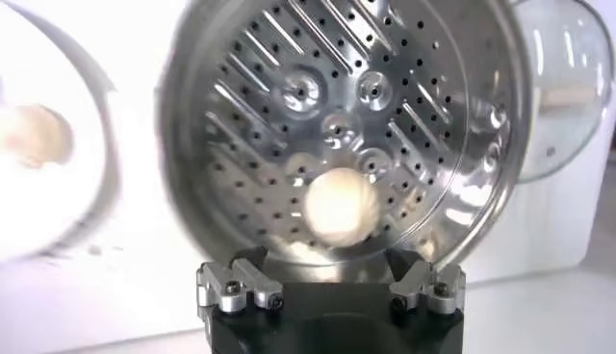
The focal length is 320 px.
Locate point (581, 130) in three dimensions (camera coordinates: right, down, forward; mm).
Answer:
(537, -95, 621)

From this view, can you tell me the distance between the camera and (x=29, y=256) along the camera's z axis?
1.451 feet

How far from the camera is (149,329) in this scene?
1.663 feet

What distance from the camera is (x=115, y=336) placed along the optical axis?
49.6 centimetres

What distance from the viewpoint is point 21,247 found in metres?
0.437

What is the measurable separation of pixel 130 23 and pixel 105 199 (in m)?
0.244

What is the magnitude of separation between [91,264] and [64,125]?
202mm

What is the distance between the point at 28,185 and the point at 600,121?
99.1cm

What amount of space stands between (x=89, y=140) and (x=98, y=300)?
0.799 ft

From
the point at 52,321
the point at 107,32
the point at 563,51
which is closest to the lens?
the point at 107,32

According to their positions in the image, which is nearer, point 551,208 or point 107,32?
point 107,32

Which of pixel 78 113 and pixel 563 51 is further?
pixel 563 51

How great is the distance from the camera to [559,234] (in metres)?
0.615

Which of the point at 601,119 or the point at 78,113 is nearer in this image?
the point at 78,113

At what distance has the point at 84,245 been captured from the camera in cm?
45.4

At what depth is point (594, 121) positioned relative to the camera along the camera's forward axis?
0.621 m

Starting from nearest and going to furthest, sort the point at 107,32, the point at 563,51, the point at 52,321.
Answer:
the point at 107,32 < the point at 52,321 < the point at 563,51

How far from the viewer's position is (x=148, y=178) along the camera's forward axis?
17.92 inches

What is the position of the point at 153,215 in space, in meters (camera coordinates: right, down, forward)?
(-0.236, 0.056, 0.468)

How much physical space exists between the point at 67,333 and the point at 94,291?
7.9cm

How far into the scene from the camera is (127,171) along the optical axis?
0.447 metres

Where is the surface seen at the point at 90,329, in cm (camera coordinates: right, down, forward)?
(-34.2, 23.4, 48.4)

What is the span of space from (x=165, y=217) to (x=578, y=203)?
31.82 inches
